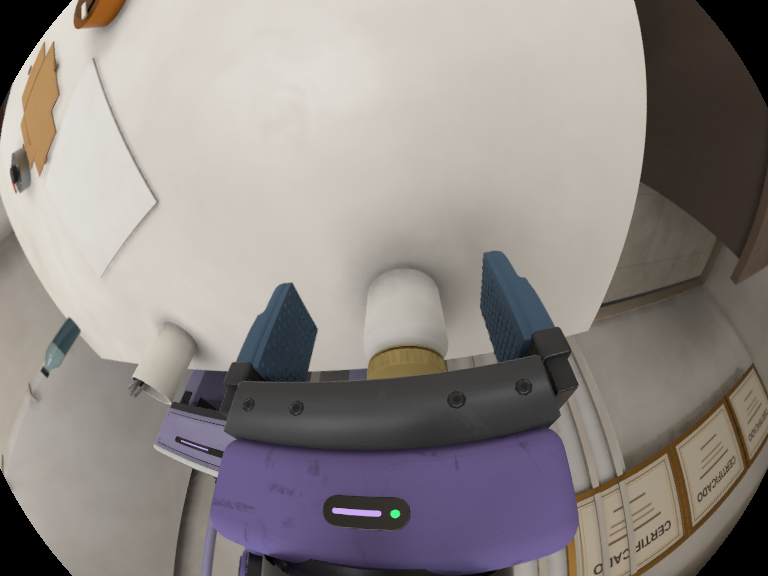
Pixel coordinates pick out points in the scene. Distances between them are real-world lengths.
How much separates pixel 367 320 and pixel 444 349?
0.07 m

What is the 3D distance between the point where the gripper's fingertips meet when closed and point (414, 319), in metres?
0.06

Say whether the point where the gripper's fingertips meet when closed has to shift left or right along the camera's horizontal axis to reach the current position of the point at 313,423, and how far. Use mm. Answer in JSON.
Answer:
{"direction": "left", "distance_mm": 22}

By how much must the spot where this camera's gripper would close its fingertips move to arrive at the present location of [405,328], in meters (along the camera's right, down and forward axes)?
(0.012, 0.025, 0.048)

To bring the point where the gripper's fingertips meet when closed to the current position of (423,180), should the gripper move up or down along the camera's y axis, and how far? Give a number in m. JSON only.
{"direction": "up", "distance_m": 0.085}

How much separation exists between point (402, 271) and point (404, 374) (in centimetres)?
9.3

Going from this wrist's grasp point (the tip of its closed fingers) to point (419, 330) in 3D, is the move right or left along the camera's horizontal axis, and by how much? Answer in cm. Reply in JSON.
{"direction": "right", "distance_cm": 2.2}

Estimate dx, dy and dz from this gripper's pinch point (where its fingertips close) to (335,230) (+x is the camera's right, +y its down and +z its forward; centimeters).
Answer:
(-4.4, -5.3, 7.9)

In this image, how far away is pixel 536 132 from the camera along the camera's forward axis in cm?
14.6

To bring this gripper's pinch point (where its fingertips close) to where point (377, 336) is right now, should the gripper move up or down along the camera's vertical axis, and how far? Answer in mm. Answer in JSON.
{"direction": "down", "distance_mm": 32}

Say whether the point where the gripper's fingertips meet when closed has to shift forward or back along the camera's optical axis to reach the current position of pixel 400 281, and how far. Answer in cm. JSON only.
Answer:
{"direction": "forward", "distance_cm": 8.5}

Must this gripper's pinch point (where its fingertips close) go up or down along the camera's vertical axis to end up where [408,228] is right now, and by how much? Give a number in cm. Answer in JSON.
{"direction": "up", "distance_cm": 5.3}

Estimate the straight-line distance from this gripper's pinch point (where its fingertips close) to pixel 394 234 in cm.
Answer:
9.5

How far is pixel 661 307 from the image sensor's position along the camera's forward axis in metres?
1.16

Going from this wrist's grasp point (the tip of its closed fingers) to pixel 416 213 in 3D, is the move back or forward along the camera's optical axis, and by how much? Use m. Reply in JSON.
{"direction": "forward", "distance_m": 0.068}

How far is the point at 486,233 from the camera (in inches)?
8.19

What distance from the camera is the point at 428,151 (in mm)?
166

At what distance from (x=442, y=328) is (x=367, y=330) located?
0.06 metres

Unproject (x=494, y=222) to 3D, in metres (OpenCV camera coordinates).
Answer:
(0.095, -0.056, 0.201)

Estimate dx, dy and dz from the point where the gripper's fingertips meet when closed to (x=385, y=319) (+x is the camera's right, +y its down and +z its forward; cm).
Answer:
(-0.2, 1.9, 5.7)
